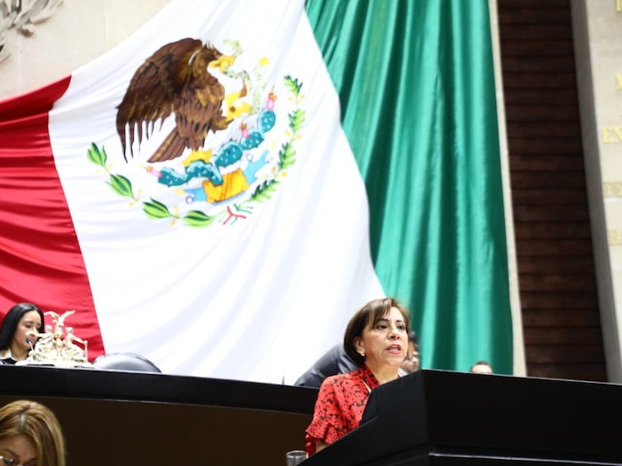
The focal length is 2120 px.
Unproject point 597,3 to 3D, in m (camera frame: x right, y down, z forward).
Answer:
(2.02, -1.62, 14.91)

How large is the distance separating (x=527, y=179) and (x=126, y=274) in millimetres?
3235

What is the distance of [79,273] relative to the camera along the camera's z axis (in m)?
13.3

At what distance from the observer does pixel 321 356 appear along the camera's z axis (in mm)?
13235

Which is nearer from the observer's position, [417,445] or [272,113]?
[417,445]

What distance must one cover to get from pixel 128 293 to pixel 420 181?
208 cm

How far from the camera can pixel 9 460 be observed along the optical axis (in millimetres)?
3756

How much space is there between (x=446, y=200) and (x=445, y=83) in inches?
34.6

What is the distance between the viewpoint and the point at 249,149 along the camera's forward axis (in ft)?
46.6

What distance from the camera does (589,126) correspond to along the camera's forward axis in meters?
14.9

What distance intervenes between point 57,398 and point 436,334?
672 centimetres

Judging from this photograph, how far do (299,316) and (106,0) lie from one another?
113 inches

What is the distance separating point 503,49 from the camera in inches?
609

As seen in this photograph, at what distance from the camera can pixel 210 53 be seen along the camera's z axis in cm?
1430

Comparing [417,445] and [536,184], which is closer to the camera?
[417,445]

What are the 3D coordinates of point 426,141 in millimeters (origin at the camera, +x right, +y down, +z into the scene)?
(766, -609, 14068)

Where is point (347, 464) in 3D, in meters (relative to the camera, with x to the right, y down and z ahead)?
(0.07, 0.44, 4.02)

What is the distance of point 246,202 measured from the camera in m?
14.1

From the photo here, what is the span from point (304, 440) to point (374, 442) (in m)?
4.23

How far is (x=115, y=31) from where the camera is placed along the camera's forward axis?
577 inches

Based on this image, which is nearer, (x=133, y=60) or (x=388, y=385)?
(x=388, y=385)
